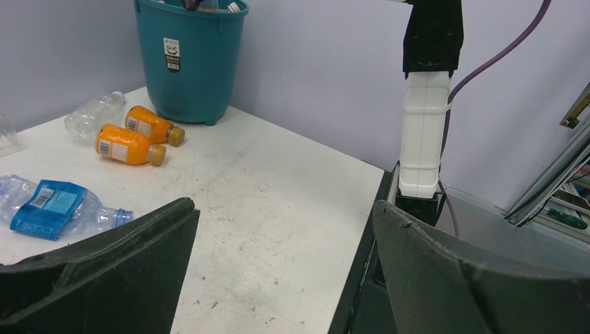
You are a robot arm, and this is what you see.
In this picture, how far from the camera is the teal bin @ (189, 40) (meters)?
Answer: The camera is 0.592 m from the teal bin @ (189, 40).
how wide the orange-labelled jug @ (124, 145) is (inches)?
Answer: roughly 2.4 in
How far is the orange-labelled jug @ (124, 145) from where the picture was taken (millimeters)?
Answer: It's about 561 mm away.
